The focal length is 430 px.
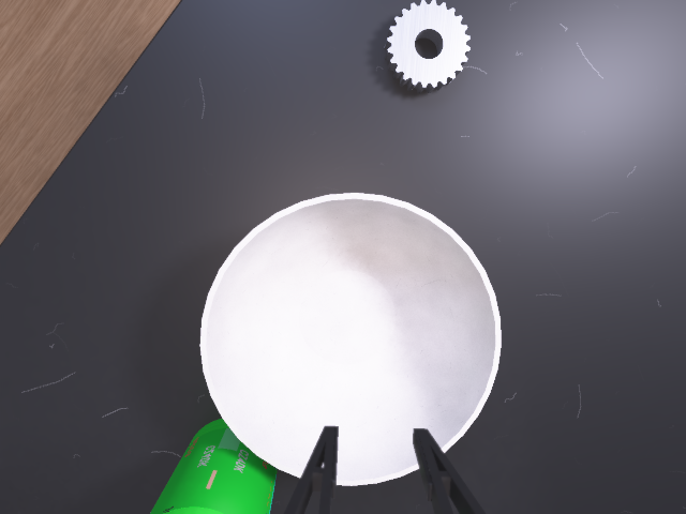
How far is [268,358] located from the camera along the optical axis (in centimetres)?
27.2

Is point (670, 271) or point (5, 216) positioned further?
point (5, 216)

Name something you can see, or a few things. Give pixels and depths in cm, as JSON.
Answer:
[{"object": "gear", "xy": [434, 30], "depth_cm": 25.8}, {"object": "bowl", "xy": [351, 335], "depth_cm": 28.6}]

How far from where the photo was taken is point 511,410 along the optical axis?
0.301 meters

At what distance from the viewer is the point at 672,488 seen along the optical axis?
31.3 cm

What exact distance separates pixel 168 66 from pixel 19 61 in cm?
121.1

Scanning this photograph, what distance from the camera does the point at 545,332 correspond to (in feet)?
0.970

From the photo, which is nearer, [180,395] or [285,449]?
[285,449]

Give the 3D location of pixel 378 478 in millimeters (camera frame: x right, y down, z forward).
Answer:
(20, 121, 237)

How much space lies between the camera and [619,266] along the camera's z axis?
293mm

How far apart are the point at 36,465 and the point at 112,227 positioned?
169 millimetres

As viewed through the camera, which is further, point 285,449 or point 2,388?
point 2,388

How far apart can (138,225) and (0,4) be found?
1297mm

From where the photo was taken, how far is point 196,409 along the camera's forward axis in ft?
0.954

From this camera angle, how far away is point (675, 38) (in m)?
0.277

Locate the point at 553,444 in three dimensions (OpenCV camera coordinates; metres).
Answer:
(0.148, 0.132, 0.305)

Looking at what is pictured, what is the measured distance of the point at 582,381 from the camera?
0.301 meters

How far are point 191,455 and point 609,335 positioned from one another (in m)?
0.282
